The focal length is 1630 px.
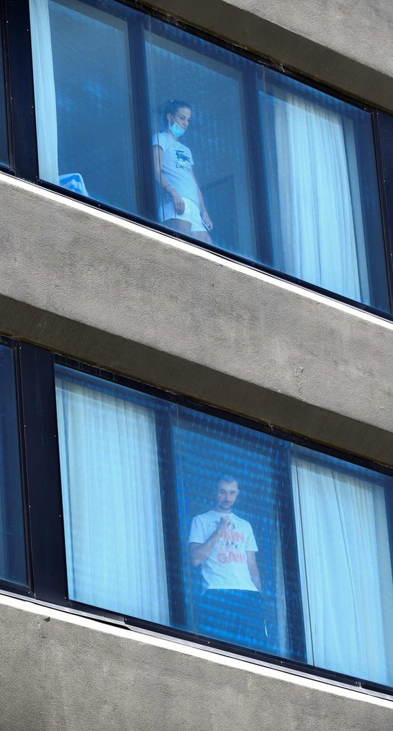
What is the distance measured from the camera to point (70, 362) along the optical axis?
14891 millimetres

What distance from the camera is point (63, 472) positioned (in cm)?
1455

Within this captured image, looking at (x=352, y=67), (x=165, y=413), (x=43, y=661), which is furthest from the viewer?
(x=352, y=67)

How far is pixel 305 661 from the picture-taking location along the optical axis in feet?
51.2

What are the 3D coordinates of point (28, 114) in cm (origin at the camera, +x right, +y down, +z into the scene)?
(-159, -238, 1545)

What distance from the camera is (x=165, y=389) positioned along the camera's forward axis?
50.7 feet

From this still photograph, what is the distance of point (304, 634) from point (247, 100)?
5.76 metres

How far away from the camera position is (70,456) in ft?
48.2

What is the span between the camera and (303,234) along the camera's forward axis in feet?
57.5

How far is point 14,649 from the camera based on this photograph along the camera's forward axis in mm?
12938

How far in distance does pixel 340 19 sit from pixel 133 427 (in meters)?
5.77

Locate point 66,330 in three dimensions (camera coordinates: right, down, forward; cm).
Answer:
(-117, -32, 1469)

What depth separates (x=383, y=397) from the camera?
55.0ft

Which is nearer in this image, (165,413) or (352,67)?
(165,413)

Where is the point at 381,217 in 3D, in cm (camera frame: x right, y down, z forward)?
(208, -167, 1831)

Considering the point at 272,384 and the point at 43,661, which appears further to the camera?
the point at 272,384

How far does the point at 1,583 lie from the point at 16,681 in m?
0.98

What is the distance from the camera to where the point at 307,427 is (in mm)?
16328

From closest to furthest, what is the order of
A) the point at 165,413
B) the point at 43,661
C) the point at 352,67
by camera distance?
the point at 43,661 → the point at 165,413 → the point at 352,67

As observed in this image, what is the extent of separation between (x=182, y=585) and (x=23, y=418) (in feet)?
7.23

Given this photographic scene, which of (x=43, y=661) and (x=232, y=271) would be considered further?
(x=232, y=271)

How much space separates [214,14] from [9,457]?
5.74m

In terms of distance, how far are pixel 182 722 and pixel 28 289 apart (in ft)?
13.1
